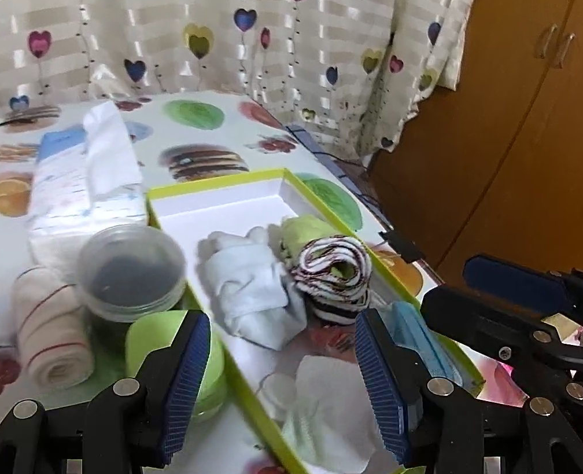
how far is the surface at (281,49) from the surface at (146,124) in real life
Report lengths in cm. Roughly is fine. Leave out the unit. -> 43
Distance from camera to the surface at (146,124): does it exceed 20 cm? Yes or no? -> Yes.
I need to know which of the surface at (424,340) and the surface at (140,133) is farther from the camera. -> surface at (140,133)
